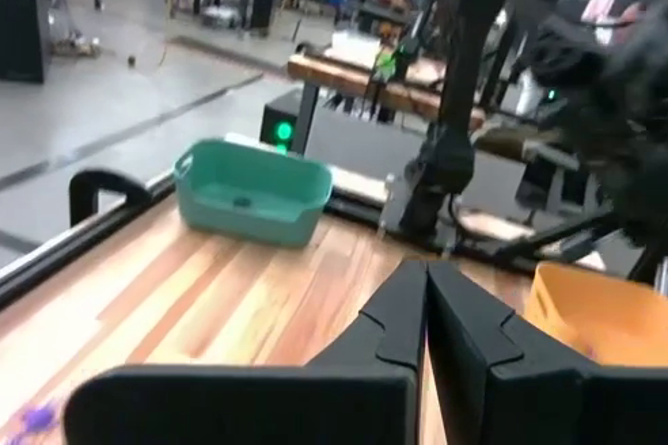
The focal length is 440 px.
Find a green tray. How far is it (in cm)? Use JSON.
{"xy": [254, 193], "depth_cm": 69.0}
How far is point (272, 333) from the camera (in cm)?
47.0
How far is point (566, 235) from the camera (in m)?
0.667
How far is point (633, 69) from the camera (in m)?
0.351
